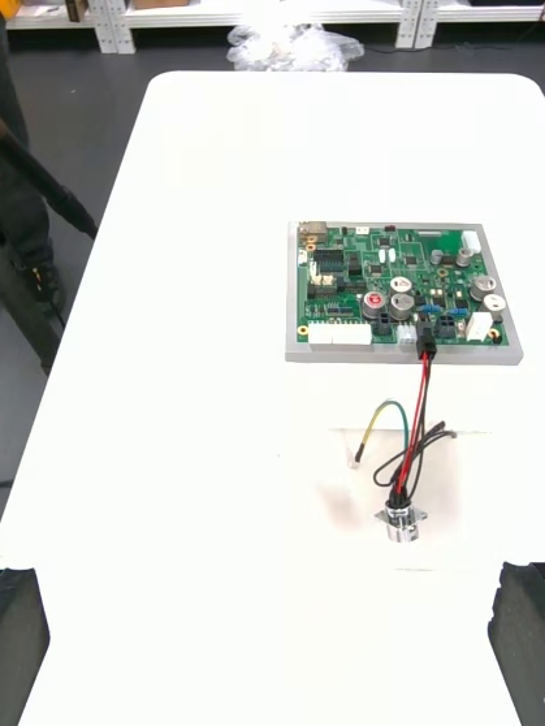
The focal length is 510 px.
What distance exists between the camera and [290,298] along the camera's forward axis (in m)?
0.453

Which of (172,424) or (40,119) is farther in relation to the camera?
(40,119)

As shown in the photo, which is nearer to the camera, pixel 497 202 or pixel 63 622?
pixel 63 622

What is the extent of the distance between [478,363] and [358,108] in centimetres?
66.1

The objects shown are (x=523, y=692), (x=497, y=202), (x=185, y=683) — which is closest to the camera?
(x=523, y=692)

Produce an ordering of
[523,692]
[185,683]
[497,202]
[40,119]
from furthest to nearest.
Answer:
[40,119]
[497,202]
[185,683]
[523,692]

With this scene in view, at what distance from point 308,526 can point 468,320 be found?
0.784ft

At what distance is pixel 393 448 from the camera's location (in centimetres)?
52.8

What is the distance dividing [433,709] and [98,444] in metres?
0.386

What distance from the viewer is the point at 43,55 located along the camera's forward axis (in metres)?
2.339

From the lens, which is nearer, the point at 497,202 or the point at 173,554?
the point at 173,554

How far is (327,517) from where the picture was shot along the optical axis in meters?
0.491

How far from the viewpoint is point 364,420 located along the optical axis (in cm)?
54.2

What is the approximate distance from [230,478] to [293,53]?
2.200m

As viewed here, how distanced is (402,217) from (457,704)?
1.911 feet

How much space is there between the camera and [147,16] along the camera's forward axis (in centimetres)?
223.7

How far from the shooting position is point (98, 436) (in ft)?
1.769

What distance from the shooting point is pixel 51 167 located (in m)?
1.853

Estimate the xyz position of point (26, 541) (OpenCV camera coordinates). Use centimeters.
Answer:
(-22.9, 16.7, 47.9)

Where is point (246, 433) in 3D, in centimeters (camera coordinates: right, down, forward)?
(-2.7, 7.4, 54.0)

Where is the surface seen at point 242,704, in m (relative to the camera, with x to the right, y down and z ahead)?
(-0.024, 0.271, 0.408)

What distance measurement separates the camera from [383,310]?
433mm

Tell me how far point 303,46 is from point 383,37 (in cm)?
52.1
